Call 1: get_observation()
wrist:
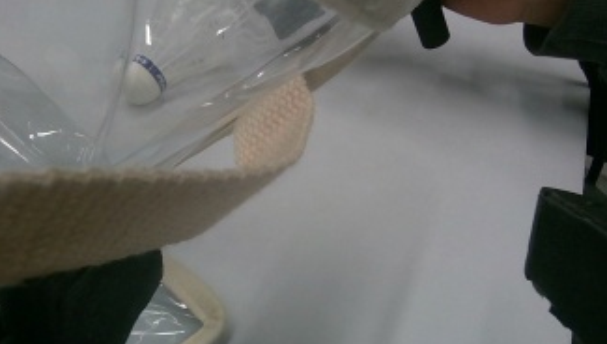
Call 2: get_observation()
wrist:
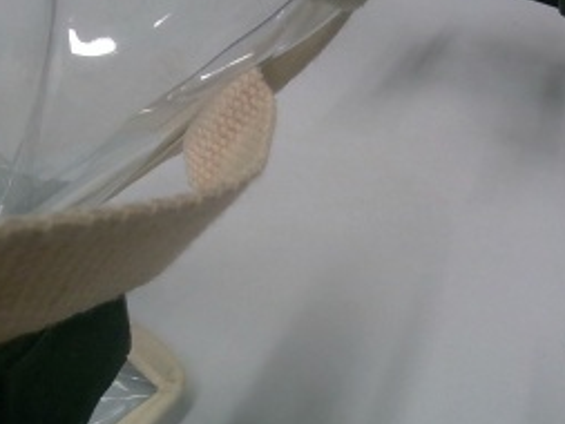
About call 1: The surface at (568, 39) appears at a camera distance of 0.28 metres.
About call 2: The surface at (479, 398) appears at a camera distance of 0.17 metres.
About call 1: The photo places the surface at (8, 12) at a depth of 0.30 metres.
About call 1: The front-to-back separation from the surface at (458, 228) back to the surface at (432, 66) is 0.14 metres.
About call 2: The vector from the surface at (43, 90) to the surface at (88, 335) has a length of 0.24 metres.
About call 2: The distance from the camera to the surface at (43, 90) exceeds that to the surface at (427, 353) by 0.10 metres.
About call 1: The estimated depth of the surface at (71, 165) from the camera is 0.21 metres.
